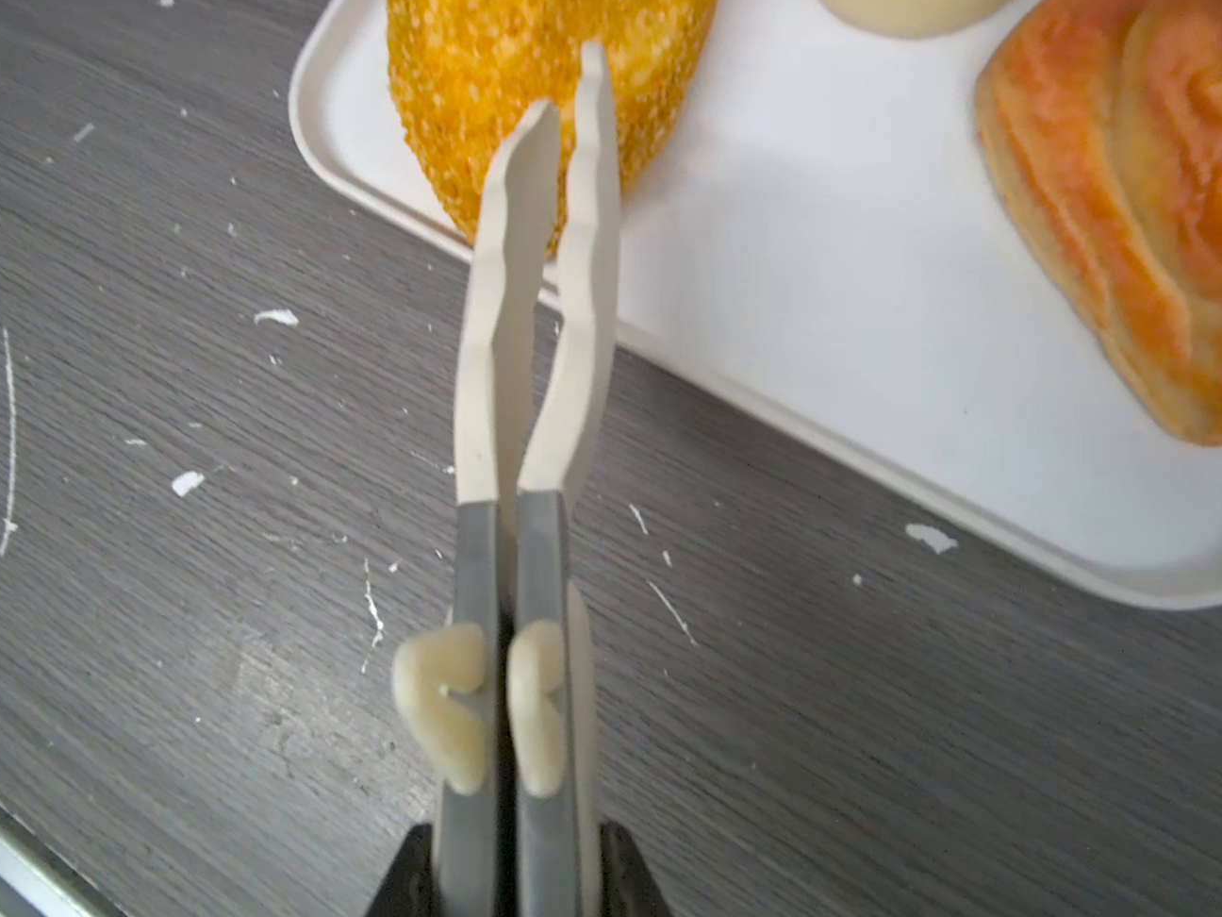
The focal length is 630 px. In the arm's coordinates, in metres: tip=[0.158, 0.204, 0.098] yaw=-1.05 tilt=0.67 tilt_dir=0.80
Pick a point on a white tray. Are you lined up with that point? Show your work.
White tray: at (838, 288)
Spot straight below the gripper: (512, 854)
Error right in the picture ≈ 0.079 m
Error up in the picture ≈ 0.120 m
Picture right, in the arm's axes = (cos(yaw), sin(yaw)) = (cos(-1.05), sin(-1.05)) = (0.498, -0.867)
Picture up, in the arm's axes = (-sin(yaw), cos(yaw)) = (0.867, 0.498)
Move = error right × picture right + error up × picture up = 0.079 × (0.498, -0.867) + 0.120 × (0.867, 0.498) = (0.143, -0.009) m
New position = tip + move = (0.158, 0.204) + (0.143, -0.009) = (0.301, 0.195) m
Length of the move = √(0.143² + (-0.009)²) = 0.143 m
Lined up (within 0.02 m)? 0.143 ≥ 0.02, so no
